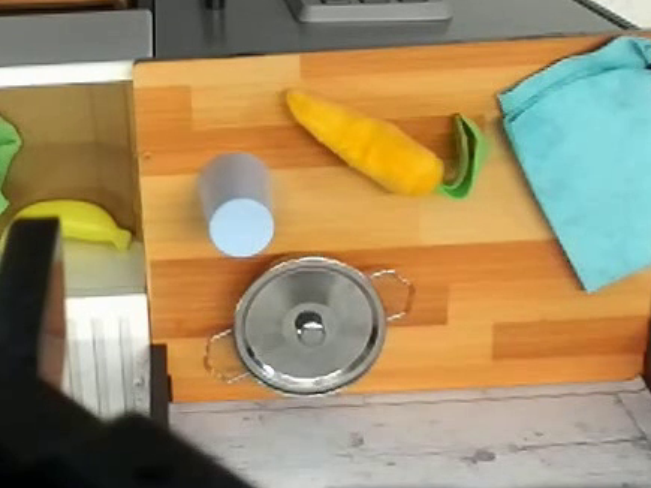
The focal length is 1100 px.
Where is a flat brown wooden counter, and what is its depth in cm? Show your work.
Position in the image: (494, 310)
Edges: (384, 48), (406, 390)
Span in the image = √((406 − 384)² + (390 − 48)²) = 343 px
Physical span ≈ 23.7 cm
Depth = focal length × physical span ÷ span in the image = 1100 × 23.7 ÷ 343 = 76.0 cm
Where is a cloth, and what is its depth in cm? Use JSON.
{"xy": [621, 136], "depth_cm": 68.1}
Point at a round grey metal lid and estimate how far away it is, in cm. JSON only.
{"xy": [309, 325], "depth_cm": 73.0}
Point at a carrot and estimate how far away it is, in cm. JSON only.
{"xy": [373, 147], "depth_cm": 68.3}
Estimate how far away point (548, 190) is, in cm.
69.6
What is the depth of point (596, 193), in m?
0.692
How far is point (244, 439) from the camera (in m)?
0.712
